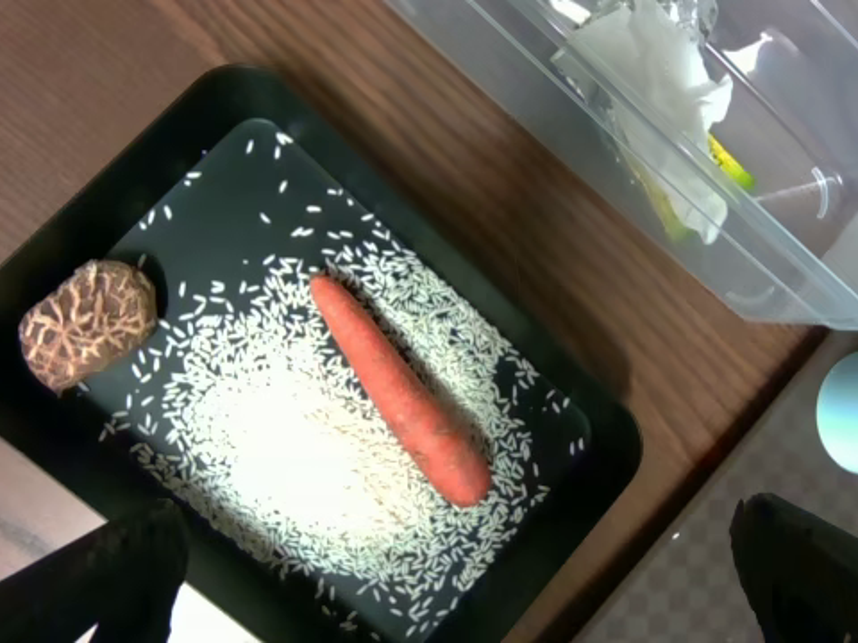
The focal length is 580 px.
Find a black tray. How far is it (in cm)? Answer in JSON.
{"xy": [50, 427], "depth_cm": 26.6}
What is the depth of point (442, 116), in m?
0.311
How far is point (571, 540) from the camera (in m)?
0.286
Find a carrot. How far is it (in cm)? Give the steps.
Position in the image: (431, 434)
Opposite edges: (316, 277), (480, 498)
Size in pixels = sqrt((480 - 316)^2 + (498 - 277)^2) = 275 px
Physical size ≈ 13.4 cm
Distance from the camera = focal length * physical size / size in pixels = 580 * 13.4 / 275 = 28.3 cm
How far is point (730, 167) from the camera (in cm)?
32.6
